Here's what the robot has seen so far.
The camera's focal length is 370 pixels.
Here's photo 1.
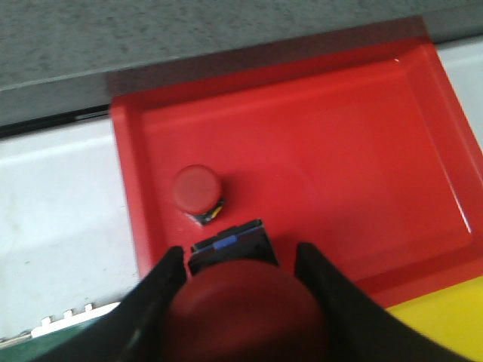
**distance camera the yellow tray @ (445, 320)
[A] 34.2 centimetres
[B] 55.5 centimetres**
[A]

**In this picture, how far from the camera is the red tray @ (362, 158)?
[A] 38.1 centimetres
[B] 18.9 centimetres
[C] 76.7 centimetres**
[A]

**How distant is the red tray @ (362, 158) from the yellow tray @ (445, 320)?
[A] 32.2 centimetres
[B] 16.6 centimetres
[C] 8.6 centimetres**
[B]

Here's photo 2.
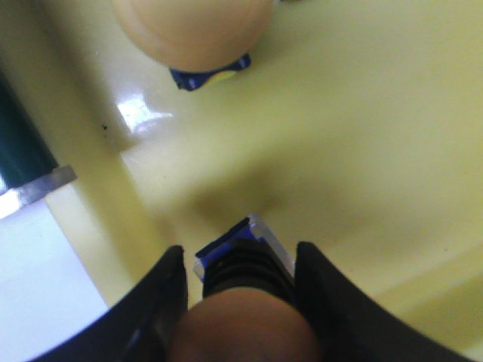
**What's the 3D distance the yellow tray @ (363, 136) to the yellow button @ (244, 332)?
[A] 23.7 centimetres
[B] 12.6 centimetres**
[B]

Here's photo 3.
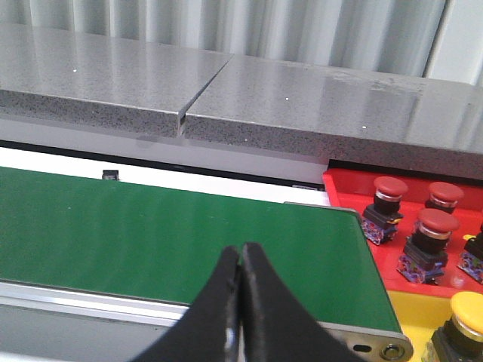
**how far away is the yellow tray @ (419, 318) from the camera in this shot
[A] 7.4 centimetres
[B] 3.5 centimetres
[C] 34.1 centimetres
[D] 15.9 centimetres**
[C]

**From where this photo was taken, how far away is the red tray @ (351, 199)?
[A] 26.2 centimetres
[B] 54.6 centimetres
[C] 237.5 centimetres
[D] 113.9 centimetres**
[B]

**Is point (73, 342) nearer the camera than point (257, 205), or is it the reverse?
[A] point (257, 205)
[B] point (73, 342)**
[B]

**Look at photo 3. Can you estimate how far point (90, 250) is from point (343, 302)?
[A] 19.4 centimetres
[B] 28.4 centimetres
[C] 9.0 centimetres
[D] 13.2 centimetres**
[A]

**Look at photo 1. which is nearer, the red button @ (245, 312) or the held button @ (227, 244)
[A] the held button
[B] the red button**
[B]

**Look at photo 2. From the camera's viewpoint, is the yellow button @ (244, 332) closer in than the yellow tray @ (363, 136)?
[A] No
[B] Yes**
[B]

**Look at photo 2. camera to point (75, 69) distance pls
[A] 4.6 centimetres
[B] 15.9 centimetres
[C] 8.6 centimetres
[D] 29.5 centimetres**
[B]

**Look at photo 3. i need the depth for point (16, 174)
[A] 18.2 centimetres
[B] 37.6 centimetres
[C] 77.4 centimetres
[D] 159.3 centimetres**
[B]

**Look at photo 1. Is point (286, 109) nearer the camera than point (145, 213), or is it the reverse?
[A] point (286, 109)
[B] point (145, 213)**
[B]

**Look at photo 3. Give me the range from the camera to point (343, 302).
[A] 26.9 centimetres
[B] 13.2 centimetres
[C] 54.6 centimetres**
[A]

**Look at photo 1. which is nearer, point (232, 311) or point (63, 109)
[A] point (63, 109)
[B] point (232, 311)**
[B]

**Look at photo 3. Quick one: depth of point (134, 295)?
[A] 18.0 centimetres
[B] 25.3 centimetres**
[B]

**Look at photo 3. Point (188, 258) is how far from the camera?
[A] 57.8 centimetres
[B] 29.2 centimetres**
[B]

